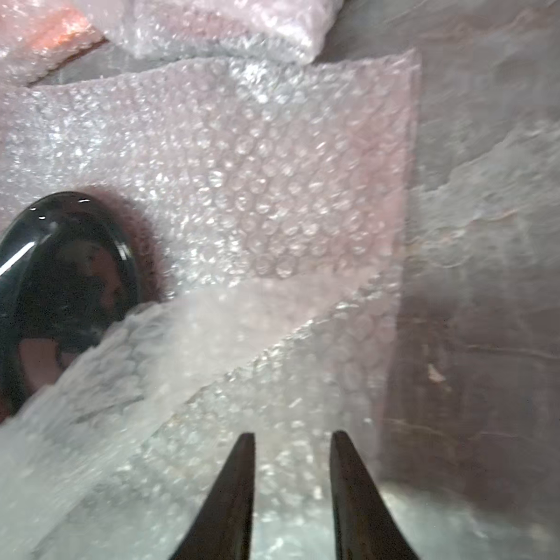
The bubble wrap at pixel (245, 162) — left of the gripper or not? yes
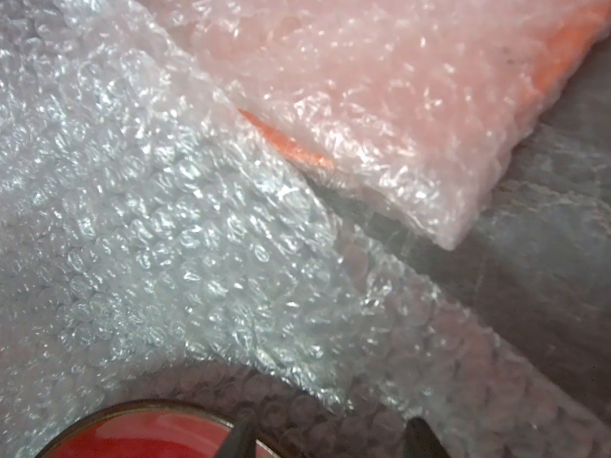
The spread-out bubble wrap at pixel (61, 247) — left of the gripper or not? yes
